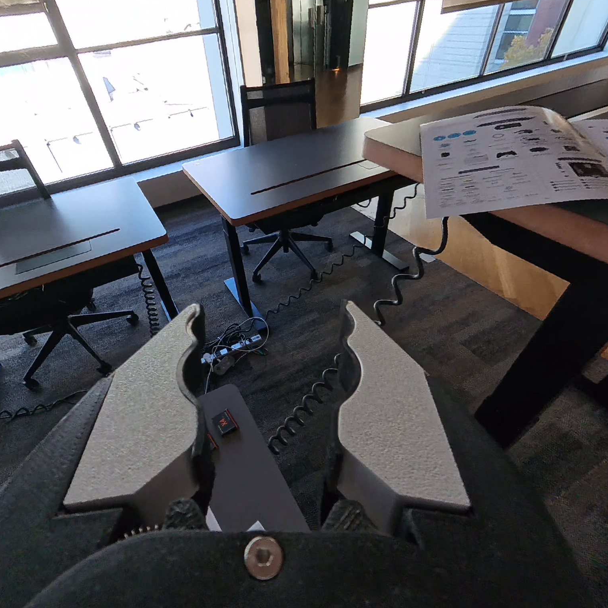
Could you estimate how far the spot at (269, 29) is from the camera?
a. 17.6 feet
b. 3.7 feet
c. 38.4 feet
d. 8.1 feet
d
What depth does the camera see the spot at (218, 413) at?
a. 2.3 feet
b. 4.5 feet
c. 3.2 feet
d. 6.4 feet
a
which of the spot at (578, 382) and the spot at (357, 8) does the camera see from farther away
a. the spot at (357, 8)
b. the spot at (578, 382)
a
i need the depth for the spot at (86, 368)
a. 2.6 feet
b. 5.4 feet
c. 3.7 feet
b
I'm trying to tell which is farther from the camera, the spot at (501, 257) or the spot at (261, 468).
a. the spot at (501, 257)
b. the spot at (261, 468)
a
